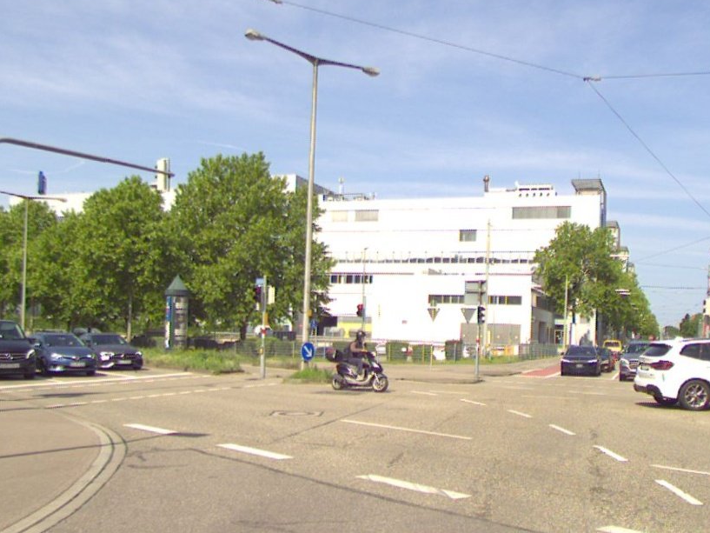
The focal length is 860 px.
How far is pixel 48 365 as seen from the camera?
92.3 ft

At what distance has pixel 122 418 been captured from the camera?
14.6m

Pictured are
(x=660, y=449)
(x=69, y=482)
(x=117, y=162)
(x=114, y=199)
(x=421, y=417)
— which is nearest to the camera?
(x=69, y=482)

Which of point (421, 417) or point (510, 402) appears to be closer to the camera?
point (421, 417)

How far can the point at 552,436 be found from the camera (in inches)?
521

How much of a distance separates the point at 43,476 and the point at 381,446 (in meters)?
4.59

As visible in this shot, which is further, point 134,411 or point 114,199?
point 114,199

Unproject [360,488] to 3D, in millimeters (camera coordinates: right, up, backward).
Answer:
(46, -2102, -8341)

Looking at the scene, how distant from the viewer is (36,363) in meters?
29.2

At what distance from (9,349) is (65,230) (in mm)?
53611

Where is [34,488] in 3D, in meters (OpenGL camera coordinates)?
(-2.99, -1.99, -7.84)

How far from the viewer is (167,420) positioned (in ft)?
47.1

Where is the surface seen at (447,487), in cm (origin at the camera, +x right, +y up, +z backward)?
(92, -212, -847)

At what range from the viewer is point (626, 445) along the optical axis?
1230 centimetres

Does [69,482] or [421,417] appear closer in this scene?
[69,482]

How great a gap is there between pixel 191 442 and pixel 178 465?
1.92 m

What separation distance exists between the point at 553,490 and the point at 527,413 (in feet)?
28.9

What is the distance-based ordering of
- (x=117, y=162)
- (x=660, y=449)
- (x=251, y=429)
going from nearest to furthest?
(x=660, y=449) < (x=251, y=429) < (x=117, y=162)

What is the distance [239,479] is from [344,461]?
176cm

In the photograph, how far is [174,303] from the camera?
5823cm

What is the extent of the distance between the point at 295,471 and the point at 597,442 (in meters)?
5.36

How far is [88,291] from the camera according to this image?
7536 cm

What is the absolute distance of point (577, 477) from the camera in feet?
30.5
